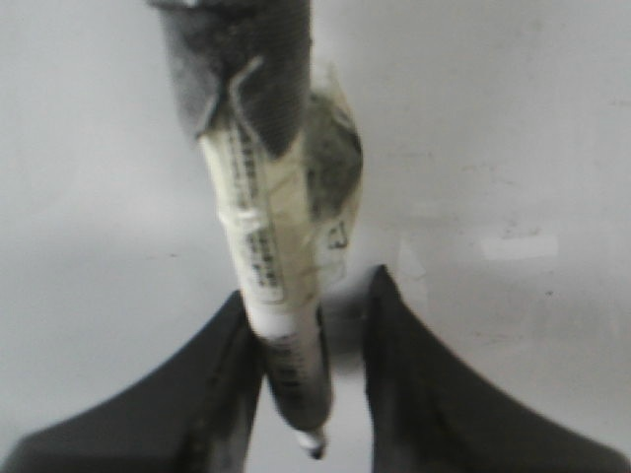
Input: Estimate the distance between the camera and point (451, 242). I need it in mm.
Output: 112
Input: Camera-to-board at (514, 118) range? I need it in mm.
Output: 96
Input: Please determine how far apart point (191, 77) and the marker at (265, 246) are. I need it in mm.
Output: 30
Input: distance the board at (514, 118) and point (479, 191)
I need it in mm.
Output: 17
Input: From the viewpoint of this shot, is the marker at (265, 246) under 30 mm away?
Output: no
Input: Work out how far point (536, 322) is from the camera's viewpoint. I need it in mm.
Output: 125
Input: What's the range from the camera to point (390, 289)? I need it in mm.
Output: 108
